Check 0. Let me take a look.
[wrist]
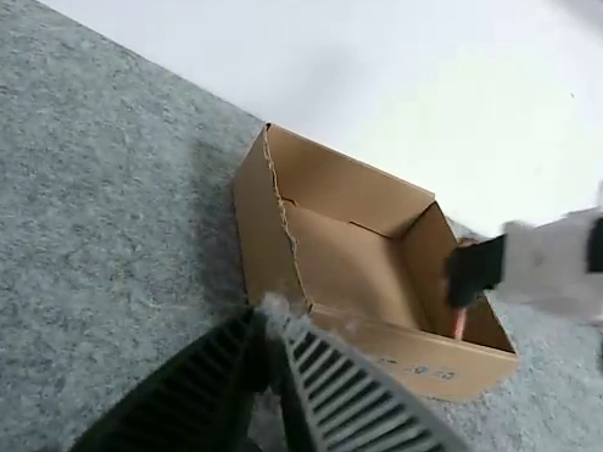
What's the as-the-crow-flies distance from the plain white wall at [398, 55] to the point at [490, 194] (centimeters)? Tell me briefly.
approx 17.6 centimetres
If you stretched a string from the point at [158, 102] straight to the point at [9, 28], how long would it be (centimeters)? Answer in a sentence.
They're about 10.3 centimetres apart.
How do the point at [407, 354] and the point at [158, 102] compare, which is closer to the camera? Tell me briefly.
The point at [407, 354], I think.
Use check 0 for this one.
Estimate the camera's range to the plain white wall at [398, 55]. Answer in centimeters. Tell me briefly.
Depth: 44.9 centimetres.
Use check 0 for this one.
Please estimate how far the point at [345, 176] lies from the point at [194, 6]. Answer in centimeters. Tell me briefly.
roughly 17.4 centimetres
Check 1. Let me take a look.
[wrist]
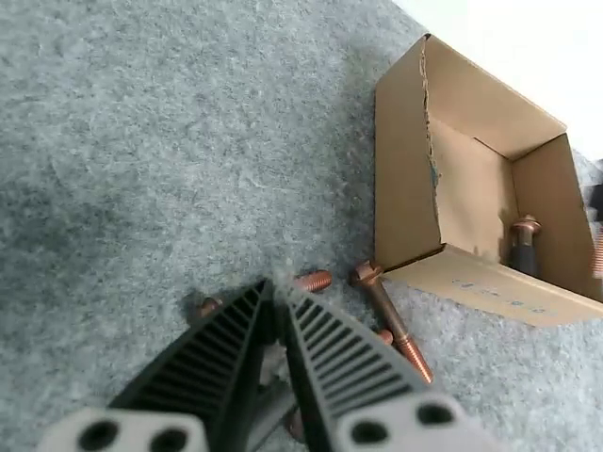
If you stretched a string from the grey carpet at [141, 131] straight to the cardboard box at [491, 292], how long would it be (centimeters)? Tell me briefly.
Looks like 20.5 centimetres.
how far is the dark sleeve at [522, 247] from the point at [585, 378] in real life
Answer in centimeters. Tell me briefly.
10.6 centimetres or so.
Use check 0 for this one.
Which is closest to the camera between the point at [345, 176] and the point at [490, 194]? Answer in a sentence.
The point at [345, 176] sits closer.
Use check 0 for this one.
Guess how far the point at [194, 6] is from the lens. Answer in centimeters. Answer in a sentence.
I'd estimate 41.7 centimetres.
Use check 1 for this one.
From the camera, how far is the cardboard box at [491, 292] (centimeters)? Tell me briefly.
Looks like 24.3 centimetres.
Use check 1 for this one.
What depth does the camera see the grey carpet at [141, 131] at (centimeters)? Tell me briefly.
Estimated at 19.9 centimetres.
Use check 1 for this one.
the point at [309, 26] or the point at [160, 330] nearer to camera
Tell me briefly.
The point at [160, 330], it seems.
